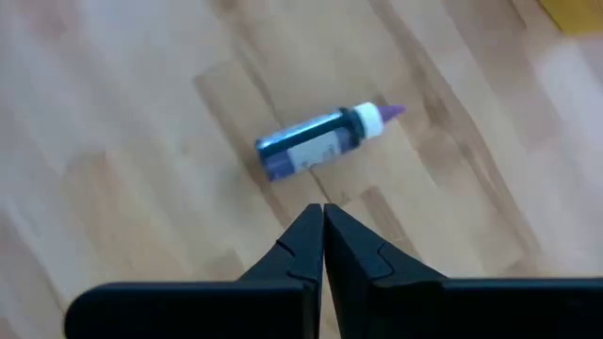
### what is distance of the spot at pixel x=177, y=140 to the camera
The depth is 0.250 metres.

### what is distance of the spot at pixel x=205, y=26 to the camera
The depth is 0.251 metres.

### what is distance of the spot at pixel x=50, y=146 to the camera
The depth is 0.243 metres.

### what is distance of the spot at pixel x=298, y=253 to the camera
The depth is 0.069 metres.

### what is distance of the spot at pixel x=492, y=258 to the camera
The depth is 0.270 metres.

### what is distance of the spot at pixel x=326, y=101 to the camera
The depth is 0.258 metres.

